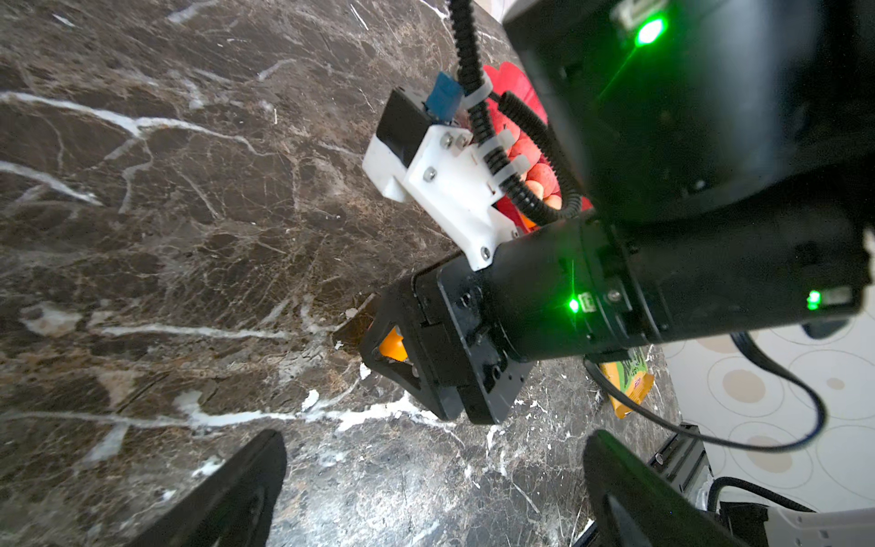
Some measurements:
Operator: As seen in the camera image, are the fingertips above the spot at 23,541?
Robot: yes
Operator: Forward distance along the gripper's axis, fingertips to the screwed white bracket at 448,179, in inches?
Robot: 3.8
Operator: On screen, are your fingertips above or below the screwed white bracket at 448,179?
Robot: below
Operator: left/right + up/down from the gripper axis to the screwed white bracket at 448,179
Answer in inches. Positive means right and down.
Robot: 0.3, -2.3
